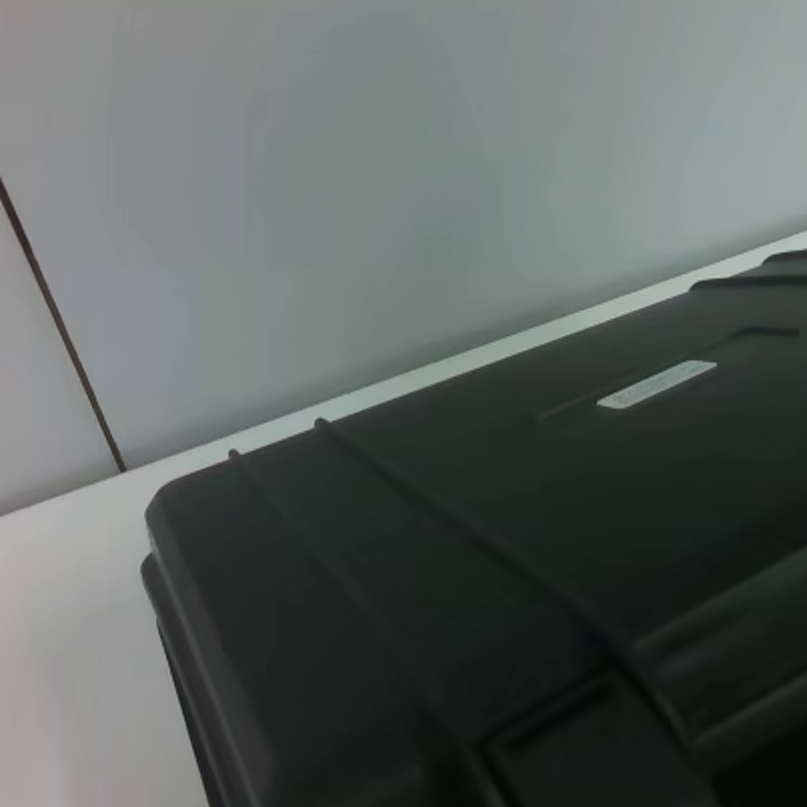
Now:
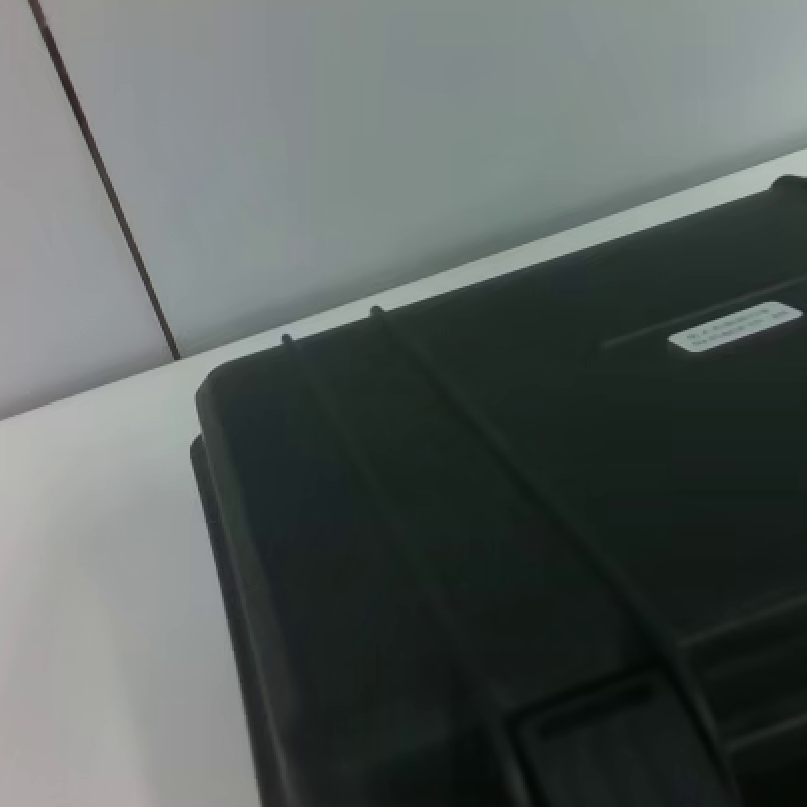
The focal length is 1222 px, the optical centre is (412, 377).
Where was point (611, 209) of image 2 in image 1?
[546, 317]
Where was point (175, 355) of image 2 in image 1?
[121, 466]
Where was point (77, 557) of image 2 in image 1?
[19, 677]
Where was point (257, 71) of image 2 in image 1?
[199, 196]
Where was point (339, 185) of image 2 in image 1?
[281, 300]
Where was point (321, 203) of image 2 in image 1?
[263, 318]
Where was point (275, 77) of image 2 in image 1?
[217, 201]
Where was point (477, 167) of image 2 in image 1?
[415, 280]
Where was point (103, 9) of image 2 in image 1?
[49, 142]
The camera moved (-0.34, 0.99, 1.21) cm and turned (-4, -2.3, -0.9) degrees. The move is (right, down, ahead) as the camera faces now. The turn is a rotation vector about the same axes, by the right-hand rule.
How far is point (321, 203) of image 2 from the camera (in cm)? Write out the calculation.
Match in image 1: (263, 318)
Lens distortion: small
Without the rotation = (263, 318) rotated by (4, 2.3, 0.9) degrees = (313, 231)
Parallax in y = 231 − 203 = 28 px
Pixels from centre = 231 − 377 = -146 px
Depth = (focal length × move down − pixels from centre × move ahead) / parallax = (1222 × 0.99 − (-146) × 1.21) / 28 = (1209.78 − (-176.66)) / 28 = 1386.44 / 28 = 49.5 cm
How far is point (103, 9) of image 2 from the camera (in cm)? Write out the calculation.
Match in image 1: (49, 142)
Lens distortion: small
Without the rotation = (49, 142) rotated by (4, 2.3, 0.9) degrees = (101, 50)
Parallax in y = 50 − 9 = 41 px
Pixels from centre = 50 − 377 = -327 px
Depth = (focal length × move down − pixels from centre × move ahead) / parallax = (1222 × 0.99 − (-327) × 1.21) / 41 = (1209.78 − (-395.67)) / 41 = 1605.45 / 41 = 39.2 cm
